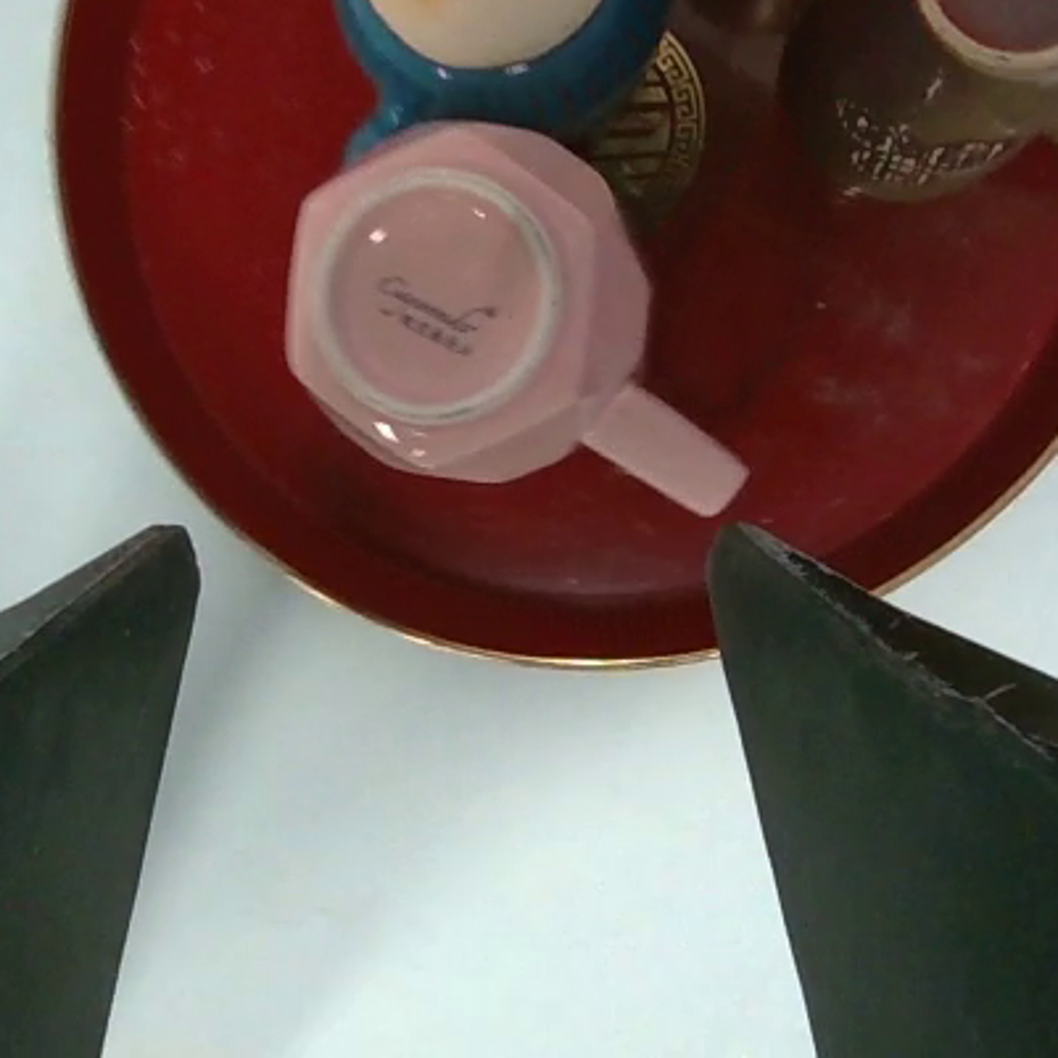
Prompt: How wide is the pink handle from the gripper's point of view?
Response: about 1.6 centimetres

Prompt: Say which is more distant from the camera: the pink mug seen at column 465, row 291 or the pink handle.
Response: the pink handle

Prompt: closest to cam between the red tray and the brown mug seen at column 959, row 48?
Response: the brown mug

